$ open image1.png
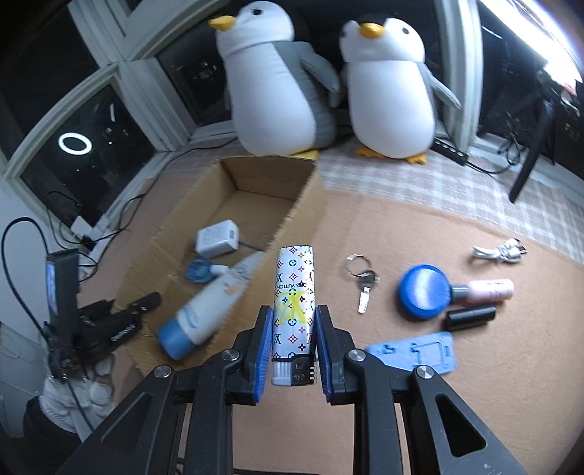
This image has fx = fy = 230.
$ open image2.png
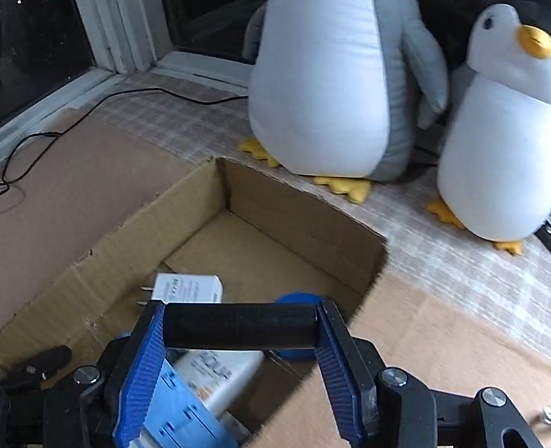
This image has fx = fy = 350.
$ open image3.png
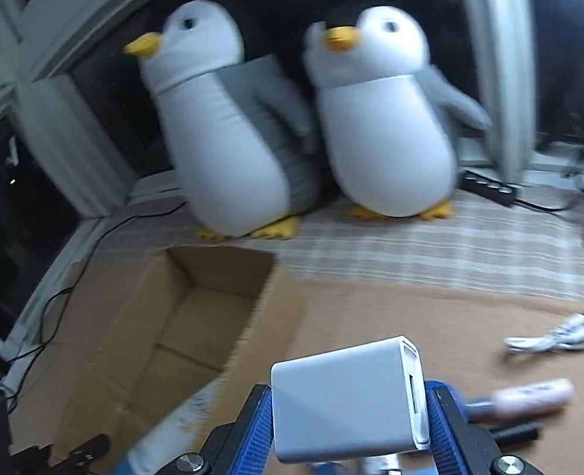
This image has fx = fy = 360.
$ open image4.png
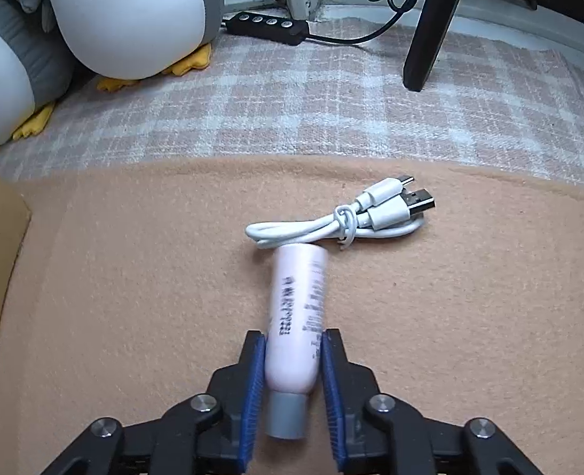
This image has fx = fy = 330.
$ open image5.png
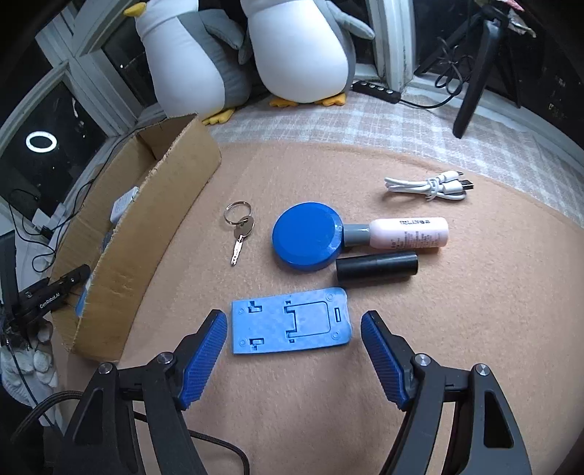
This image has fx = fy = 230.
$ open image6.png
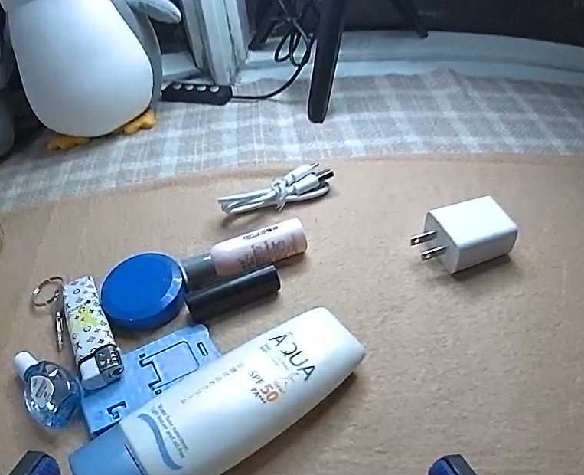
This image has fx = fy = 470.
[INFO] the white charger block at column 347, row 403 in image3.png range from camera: 9.7 centimetres.
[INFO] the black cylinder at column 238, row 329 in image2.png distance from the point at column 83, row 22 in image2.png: 63.9 centimetres.
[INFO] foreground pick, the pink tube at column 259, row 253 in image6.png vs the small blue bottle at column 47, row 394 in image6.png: The small blue bottle.
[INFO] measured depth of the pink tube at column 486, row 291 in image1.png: 14.4 centimetres.
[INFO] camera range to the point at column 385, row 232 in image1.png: 22.8 centimetres.
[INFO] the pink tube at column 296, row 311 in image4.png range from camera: 11.4 centimetres.
